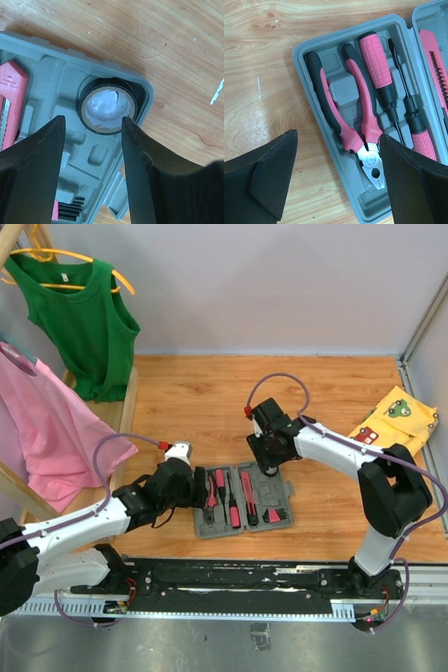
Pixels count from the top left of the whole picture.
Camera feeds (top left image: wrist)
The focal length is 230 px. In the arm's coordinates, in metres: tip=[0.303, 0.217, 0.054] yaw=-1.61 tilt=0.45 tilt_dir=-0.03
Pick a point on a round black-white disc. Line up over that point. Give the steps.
Round black-white disc: pixel (108, 107)
Going straight down, the gripper lands at: (94, 106)
Offset right in the image ≈ 0.011 m
Offset up in the image ≈ -0.002 m
Image right, in the arm's axes = (cos(yaw), sin(yaw)) = (cos(-1.61), sin(-1.61)) = (-0.039, -0.999)
Image up, in the arm's axes = (-sin(yaw), cos(yaw)) = (0.999, -0.039)
Move = offset right × image right + offset up × image up = 0.011 × (-0.039, -0.999) + (-0.002) × (0.999, -0.039) = (-0.002, -0.011) m
Goal = tip + move = (0.303, 0.217) + (-0.002, -0.011) = (0.301, 0.206) m
Length of the move = √((-0.002)² + (-0.011)²) = 0.011 m
Lined up before moving (within 0.02 m)? 0.011 < 0.02, so yes
